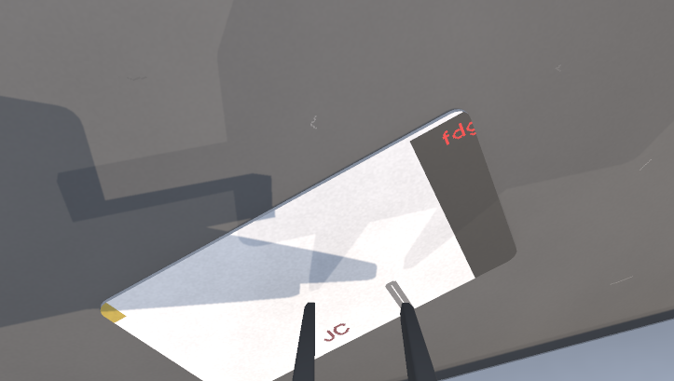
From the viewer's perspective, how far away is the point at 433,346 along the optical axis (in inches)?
6.29

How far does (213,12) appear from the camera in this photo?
0.08 metres

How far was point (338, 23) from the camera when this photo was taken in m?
0.09

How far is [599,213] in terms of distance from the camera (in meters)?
0.14

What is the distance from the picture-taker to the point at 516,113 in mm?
109

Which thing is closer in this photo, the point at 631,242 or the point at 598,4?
the point at 598,4

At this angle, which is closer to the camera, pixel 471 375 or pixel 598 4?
pixel 598 4

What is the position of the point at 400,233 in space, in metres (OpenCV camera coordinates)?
(0.014, 0.010, 0.122)

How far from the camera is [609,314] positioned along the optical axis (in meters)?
0.18

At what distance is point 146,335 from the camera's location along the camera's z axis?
122 mm

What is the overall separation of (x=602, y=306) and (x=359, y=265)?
0.09 meters

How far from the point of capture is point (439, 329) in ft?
0.51

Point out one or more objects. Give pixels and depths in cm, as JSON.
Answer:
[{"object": "card", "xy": [328, 256], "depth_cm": 12.1}]

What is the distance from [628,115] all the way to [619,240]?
4.5cm

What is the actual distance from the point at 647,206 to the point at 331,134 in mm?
93

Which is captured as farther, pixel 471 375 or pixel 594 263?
pixel 471 375

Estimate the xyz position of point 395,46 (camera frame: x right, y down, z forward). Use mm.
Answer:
(10, -24, 92)

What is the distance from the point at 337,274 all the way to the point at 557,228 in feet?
0.19
